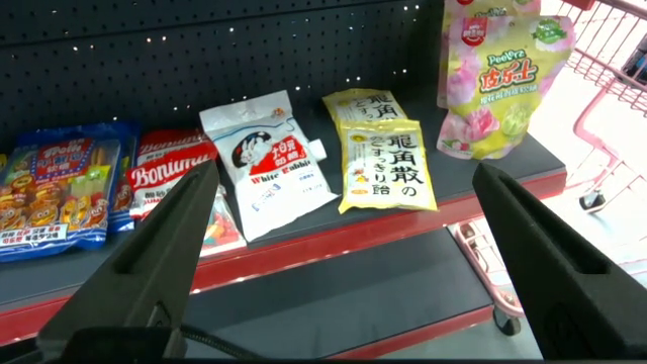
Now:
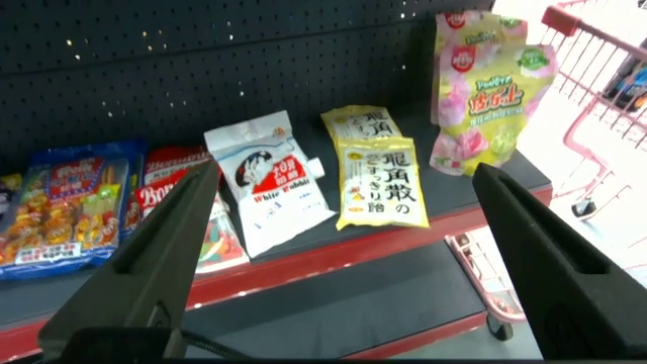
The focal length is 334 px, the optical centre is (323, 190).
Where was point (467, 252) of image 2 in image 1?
[473, 244]
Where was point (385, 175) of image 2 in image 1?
[390, 157]
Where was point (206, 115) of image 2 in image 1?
[203, 96]
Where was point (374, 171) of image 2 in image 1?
[379, 153]
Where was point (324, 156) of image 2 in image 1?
[325, 138]
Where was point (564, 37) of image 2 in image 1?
[581, 11]
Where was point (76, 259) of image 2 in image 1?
[61, 241]
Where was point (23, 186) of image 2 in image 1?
[8, 167]
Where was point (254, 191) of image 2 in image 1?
[251, 172]
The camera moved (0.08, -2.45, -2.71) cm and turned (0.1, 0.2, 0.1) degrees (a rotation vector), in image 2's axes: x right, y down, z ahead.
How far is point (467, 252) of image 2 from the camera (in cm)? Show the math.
Match in image 1: (473, 244)
Lens distortion: small
With the camera's turn undone = (473, 244) rotated by (-0.1, -0.2, -0.1) degrees = (472, 244)
Disparity in y = 244 - 252 = -8 px, too small to triangulate
Depth by eye ≈ 90.4 cm
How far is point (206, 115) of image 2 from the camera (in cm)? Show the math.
Match in image 1: (203, 96)
Lens distortion: small
With the camera's turn undone = (203, 96) rotated by (-0.1, -0.2, -0.1) degrees = (202, 97)
Disparity in y = 97 - 115 = -18 px
Pixels from centre = 97 - 190 = -93 px
Depth = (focal length * move down - pixels from centre * move ahead) / disparity = (334 * (-2.45) - (-93) * (-2.71)) / (-18) = (-818.3 - 252.03) / (-18) = -1070.33 / (-18) = 59.5 cm
